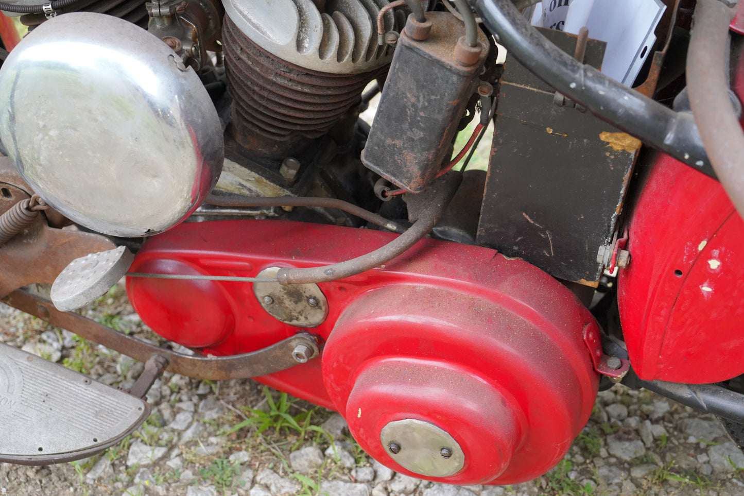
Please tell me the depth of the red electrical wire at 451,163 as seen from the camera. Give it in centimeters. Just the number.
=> 94.1
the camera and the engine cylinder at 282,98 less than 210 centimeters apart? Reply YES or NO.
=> YES
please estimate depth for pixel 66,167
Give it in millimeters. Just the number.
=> 897
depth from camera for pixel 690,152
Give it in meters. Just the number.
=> 0.757
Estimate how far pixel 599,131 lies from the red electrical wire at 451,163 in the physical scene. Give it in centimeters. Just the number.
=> 15.0
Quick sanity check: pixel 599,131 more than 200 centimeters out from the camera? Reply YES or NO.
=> NO
